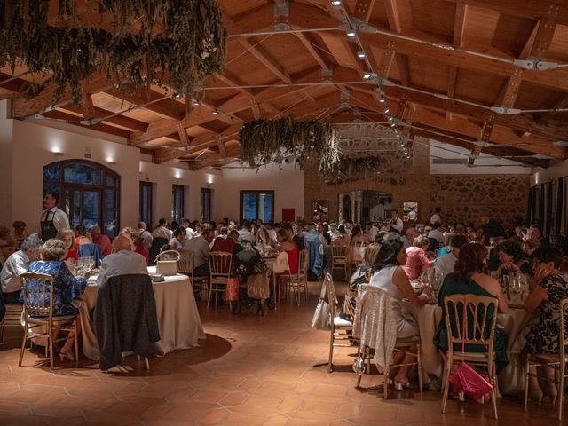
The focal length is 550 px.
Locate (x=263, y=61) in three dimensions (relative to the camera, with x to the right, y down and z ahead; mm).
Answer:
(-397, -2879, 10484)

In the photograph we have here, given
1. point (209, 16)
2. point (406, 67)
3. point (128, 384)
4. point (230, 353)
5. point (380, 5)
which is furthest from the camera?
point (406, 67)

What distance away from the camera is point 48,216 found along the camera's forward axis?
7570 millimetres

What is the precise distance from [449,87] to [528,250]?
377cm

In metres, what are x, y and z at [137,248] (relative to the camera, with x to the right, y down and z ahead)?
(-1.87, 0.45, 7.02)

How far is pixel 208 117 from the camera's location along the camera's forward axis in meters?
13.2

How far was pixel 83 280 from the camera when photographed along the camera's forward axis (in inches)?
207

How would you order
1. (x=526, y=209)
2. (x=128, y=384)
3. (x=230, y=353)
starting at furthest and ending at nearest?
(x=526, y=209) > (x=230, y=353) > (x=128, y=384)

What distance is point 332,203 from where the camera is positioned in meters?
19.8

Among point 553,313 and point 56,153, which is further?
point 56,153

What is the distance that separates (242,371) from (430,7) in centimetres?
493

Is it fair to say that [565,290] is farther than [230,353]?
No

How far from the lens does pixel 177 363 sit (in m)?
5.25

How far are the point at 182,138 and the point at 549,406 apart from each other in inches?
469

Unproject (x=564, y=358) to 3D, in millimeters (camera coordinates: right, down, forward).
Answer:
(2021, 1054, 3977)

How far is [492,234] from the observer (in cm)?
1096

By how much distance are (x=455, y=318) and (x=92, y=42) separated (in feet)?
10.8

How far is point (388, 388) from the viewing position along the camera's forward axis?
4637 mm

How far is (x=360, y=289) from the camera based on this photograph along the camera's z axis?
14.9ft

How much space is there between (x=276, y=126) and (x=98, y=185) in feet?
16.1

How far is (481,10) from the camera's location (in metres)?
6.36

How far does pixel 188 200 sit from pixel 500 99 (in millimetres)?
10954

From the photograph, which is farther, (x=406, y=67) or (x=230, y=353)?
(x=406, y=67)
